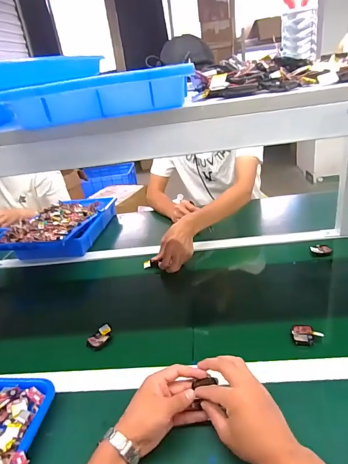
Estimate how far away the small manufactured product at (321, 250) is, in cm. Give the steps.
Opposite edges: (309, 250), (332, 250)
Physical span ~ 5.8 cm
Apparent span = 332 - 309 = 23 px
Focal length ~ 330 px
Depth = focal length * physical span / apparent span = 330 * 5.8 / 23 = 83.2 cm
